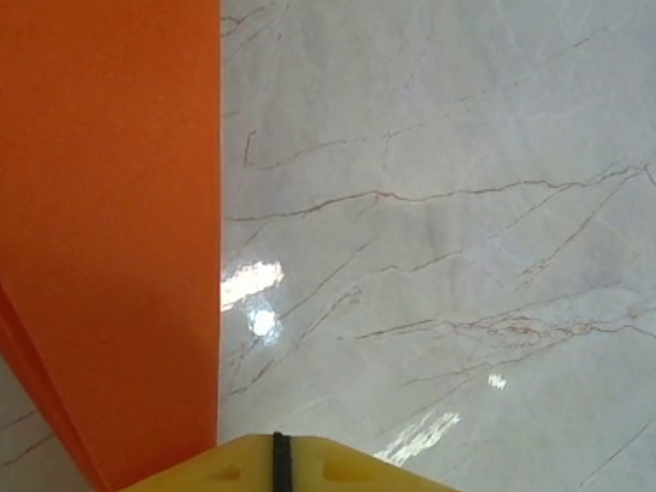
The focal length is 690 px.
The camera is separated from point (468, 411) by 14 centimetres.
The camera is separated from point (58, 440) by 9 centimetres.
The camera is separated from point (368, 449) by 12 centimetres.
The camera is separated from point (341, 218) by 11 centimetres.
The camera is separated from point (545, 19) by 13 centimetres.
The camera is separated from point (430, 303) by 12 centimetres.
